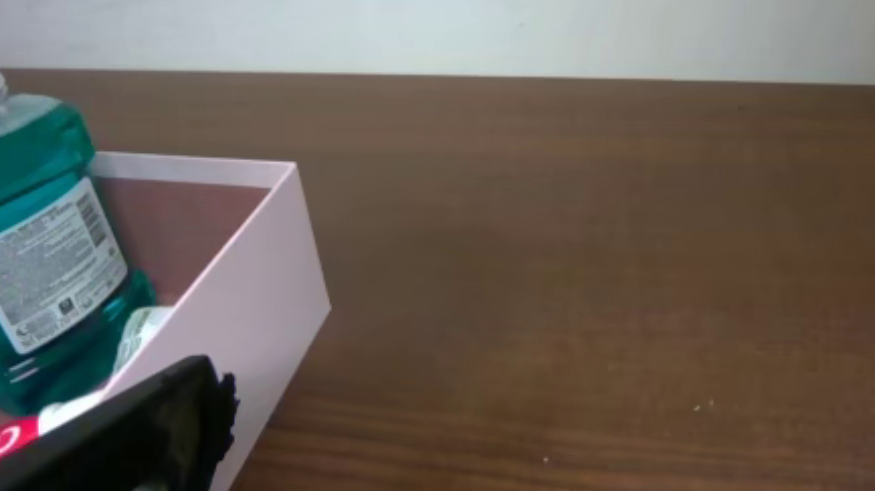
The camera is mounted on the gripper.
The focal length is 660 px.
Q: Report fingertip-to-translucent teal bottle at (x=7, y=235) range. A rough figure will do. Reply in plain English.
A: 27 cm, roughly.
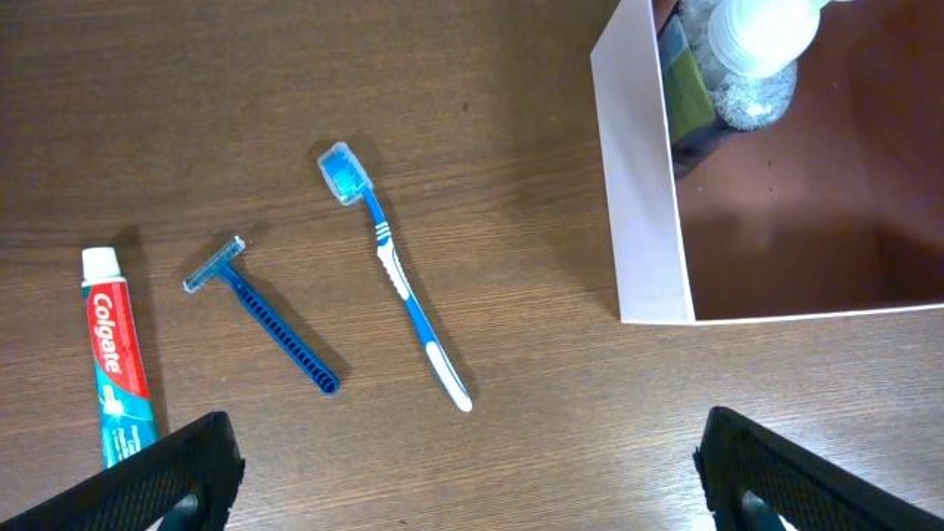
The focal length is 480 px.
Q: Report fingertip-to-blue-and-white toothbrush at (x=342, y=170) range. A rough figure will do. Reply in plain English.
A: 25 cm, roughly.
